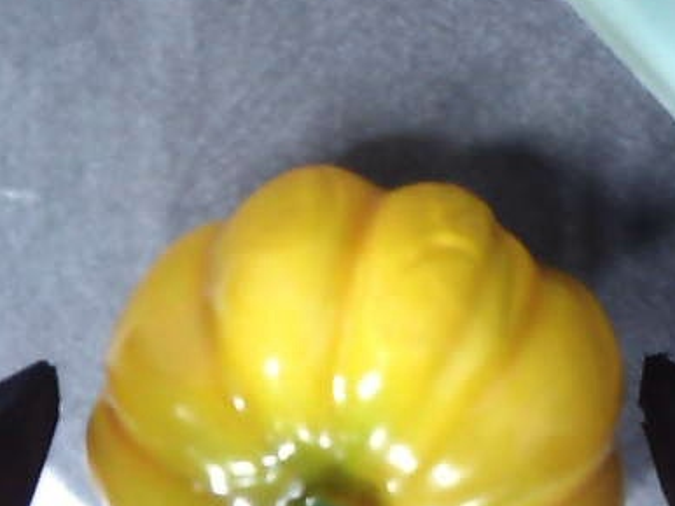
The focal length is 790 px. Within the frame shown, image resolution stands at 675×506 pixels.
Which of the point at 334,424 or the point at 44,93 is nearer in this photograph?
the point at 334,424

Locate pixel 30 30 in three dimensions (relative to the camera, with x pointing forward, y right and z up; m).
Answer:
(0.147, -0.058, 0.042)

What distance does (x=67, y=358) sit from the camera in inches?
6.56

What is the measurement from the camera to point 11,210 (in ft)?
0.523

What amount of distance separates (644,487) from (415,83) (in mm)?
85

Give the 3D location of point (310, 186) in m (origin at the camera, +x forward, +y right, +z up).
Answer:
(0.112, -0.004, 0.010)

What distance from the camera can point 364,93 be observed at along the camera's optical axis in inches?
5.39

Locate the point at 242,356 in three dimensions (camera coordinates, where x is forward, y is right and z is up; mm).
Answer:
(102, -12, -13)

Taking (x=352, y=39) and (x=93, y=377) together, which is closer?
(x=352, y=39)

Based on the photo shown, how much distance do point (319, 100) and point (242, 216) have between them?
3.6 cm

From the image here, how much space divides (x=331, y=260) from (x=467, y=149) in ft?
0.146

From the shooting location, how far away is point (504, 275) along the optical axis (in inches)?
4.11

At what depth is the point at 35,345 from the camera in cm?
16.8

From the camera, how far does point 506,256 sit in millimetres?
107

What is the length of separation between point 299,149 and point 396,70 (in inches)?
0.89

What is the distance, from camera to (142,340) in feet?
0.363

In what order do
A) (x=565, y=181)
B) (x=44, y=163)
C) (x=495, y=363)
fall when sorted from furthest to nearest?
1. (x=44, y=163)
2. (x=565, y=181)
3. (x=495, y=363)

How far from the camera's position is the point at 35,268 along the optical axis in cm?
16.2

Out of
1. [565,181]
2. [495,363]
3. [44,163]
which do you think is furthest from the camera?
[44,163]

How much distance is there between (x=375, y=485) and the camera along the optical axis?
101mm

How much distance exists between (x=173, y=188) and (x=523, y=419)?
8.1 centimetres

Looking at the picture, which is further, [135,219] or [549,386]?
[135,219]

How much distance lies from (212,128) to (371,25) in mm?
35
